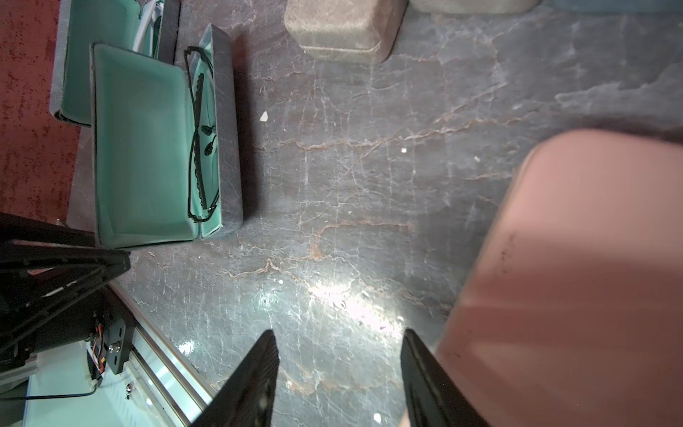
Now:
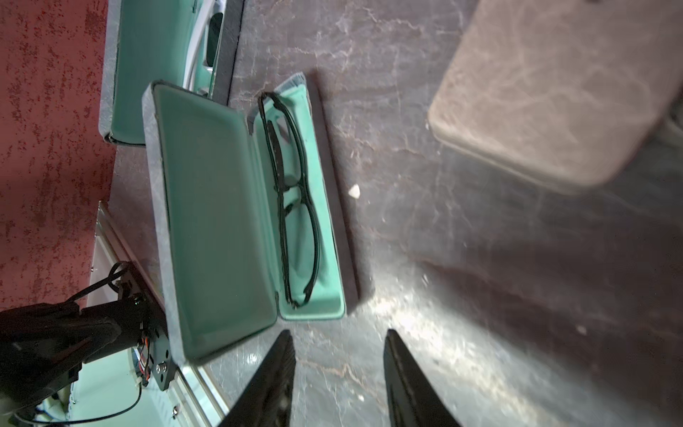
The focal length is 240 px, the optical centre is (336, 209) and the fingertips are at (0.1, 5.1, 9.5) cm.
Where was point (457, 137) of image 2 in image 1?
[299, 29]
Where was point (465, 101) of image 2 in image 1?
[299, 3]
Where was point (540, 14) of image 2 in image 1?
out of view
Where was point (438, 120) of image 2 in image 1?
[288, 21]
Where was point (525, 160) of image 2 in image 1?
[333, 26]
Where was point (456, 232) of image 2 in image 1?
[328, 117]
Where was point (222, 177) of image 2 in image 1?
[155, 122]
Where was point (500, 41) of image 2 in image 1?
out of view
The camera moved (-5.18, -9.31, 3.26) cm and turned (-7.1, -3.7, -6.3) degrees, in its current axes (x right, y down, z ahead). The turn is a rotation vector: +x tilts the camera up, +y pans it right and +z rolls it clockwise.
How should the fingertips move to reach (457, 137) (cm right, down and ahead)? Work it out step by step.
In image 1: (299, 29)
Lens distortion: small, but non-square pixels can throw off triangulation
Depth by eye ≈ 10.0 cm
Right of the camera ≈ 5.0 cm
Down from the camera ≈ -2.8 cm
Offset = (right, down, depth) − fingertips = (5.0, -2.8, 10.0) − (0.1, 5.1, 9.5) = (4.9, -7.9, 0.5) cm
Would closing now pinch that exact spot? no
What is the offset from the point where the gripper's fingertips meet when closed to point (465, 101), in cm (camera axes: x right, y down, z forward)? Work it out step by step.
In image 1: (299, 3)
Lens distortion: small, but non-square pixels can throw off triangulation
Depth by eye ≈ 9.7 cm
Right of the camera ≈ 5.2 cm
Down from the camera ≈ -4.1 cm
Offset = (right, down, depth) − fingertips = (5.2, -4.1, 9.7) − (0.1, 5.1, 9.5) = (5.1, -9.2, 0.2) cm
Would closing now pinch that exact spot? no
